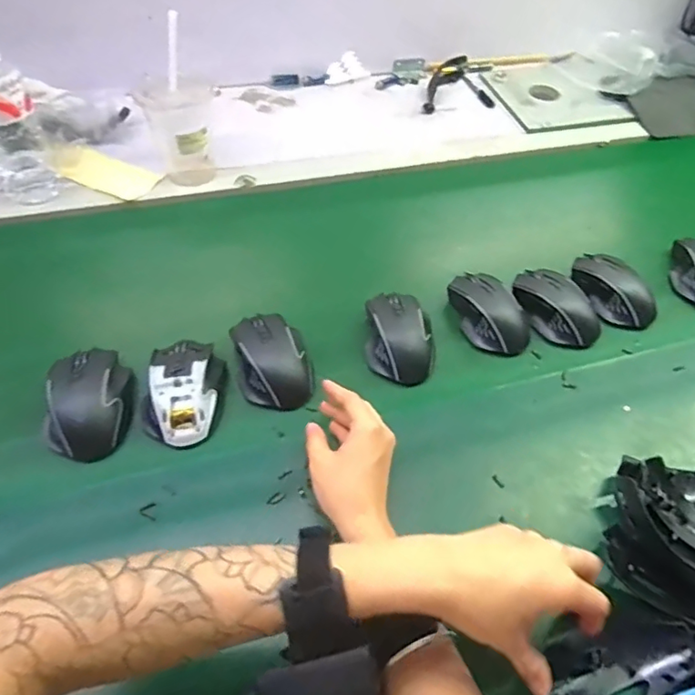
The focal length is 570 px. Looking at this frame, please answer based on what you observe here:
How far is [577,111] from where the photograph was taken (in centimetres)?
91.8

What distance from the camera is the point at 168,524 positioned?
0.507 metres

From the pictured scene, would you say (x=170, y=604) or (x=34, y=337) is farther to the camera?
(x=34, y=337)

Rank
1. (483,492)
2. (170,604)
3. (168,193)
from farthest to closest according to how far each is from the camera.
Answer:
(168,193)
(483,492)
(170,604)

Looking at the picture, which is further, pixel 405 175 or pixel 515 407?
pixel 405 175

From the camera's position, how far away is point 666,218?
79.6 centimetres

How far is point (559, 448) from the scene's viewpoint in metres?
0.540

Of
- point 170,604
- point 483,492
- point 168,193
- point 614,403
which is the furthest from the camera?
point 168,193

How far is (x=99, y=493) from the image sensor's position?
0.530m

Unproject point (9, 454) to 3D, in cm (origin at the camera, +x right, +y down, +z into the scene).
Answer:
(-30.6, 9.8, 55.3)

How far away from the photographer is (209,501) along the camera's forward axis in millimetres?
519

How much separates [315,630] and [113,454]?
0.991 ft

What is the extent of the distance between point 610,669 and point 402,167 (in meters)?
0.669

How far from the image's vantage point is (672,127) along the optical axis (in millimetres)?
901

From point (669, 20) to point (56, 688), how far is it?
1.267 m

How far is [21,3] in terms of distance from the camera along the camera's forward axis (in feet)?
2.795

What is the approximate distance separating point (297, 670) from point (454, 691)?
4.44 inches

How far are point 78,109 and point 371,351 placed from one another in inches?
23.18

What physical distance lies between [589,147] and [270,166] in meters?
0.504

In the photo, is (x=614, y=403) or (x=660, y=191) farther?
(x=660, y=191)

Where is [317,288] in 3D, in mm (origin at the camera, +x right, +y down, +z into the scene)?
(-39, -88, 836)

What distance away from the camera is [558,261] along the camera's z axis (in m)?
0.792

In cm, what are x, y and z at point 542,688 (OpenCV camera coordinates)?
(13.2, 22.6, 36.9)
